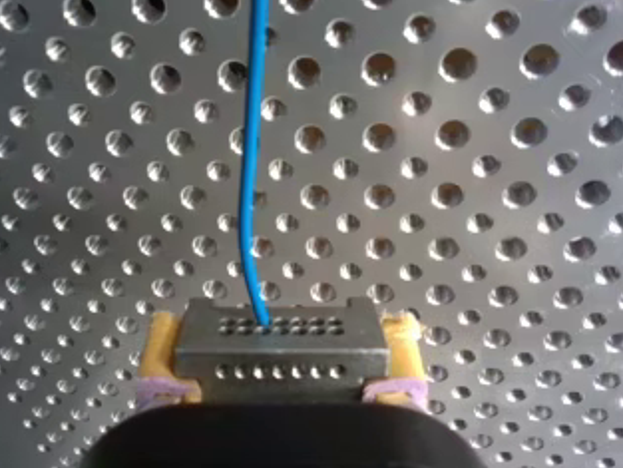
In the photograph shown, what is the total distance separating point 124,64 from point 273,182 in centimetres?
5.5

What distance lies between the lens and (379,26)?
157 mm

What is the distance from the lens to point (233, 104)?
0.173m

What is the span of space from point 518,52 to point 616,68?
0.025 meters

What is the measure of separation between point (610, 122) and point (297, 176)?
3.42 inches

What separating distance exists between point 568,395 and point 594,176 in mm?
100

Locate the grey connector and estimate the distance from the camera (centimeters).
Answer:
(279, 339), 11.2 centimeters

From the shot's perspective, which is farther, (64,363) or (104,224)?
(64,363)

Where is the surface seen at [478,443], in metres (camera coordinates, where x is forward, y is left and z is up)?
(0.255, -0.070, -0.088)

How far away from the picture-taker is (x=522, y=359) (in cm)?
22.4

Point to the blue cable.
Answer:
(251, 174)

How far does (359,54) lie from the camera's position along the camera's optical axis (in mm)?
161

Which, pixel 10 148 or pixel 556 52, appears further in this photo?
pixel 10 148

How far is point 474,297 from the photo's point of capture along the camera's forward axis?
20.6 centimetres

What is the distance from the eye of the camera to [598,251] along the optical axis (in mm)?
191

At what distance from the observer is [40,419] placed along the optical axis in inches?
11.05

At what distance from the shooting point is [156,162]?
0.615 ft

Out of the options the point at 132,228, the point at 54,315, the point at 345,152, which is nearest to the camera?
the point at 345,152

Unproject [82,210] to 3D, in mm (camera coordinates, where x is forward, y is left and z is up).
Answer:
(202, 78, 8)
